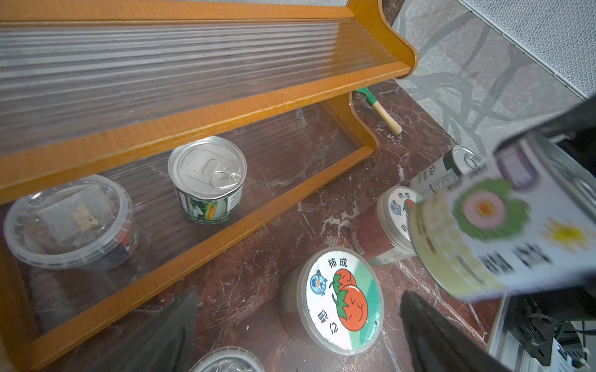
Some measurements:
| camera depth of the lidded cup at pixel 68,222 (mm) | 156 |
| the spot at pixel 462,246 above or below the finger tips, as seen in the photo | above |
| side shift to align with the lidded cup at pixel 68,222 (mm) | left 172 |
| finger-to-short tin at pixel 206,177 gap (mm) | 159 |
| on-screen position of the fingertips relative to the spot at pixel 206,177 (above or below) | below |
